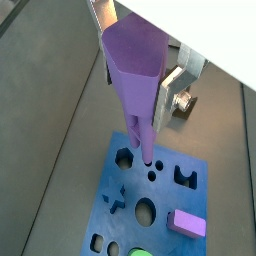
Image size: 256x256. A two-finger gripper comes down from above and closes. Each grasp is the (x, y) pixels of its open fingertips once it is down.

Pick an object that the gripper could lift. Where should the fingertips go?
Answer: [[99, 202], [129, 190]]

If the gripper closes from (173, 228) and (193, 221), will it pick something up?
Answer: No

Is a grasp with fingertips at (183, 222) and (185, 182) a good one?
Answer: No

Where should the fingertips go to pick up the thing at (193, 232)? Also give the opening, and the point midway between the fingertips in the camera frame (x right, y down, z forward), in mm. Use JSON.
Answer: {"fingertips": [[182, 241], [184, 209]], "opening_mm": 43, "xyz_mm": [111, 135, 292]}

